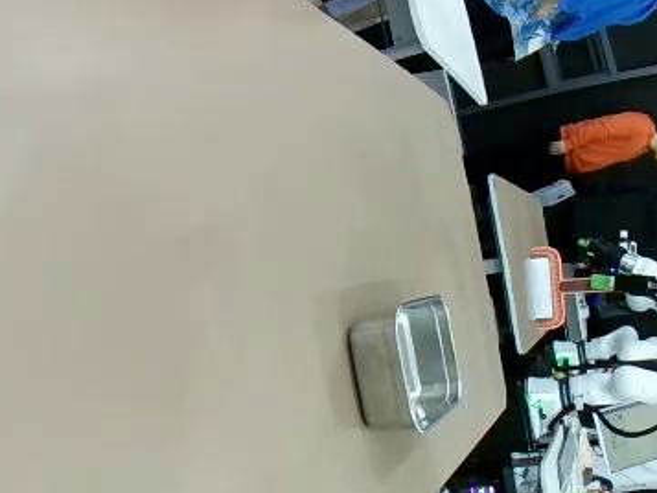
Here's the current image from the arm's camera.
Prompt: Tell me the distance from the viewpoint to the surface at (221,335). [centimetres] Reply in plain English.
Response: The surface at (221,335) lies at roughly 45.5 cm from the camera.

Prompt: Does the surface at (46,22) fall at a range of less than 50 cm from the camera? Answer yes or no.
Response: Yes

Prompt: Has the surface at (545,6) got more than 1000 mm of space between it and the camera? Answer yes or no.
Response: Yes

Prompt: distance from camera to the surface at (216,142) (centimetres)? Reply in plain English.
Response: The depth of the surface at (216,142) is 50.1 cm.

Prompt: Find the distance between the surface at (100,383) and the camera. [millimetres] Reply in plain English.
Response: The distance from the camera to the surface at (100,383) is 345 mm.

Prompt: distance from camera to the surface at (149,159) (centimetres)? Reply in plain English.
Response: The surface at (149,159) is at a depth of 42.4 cm.

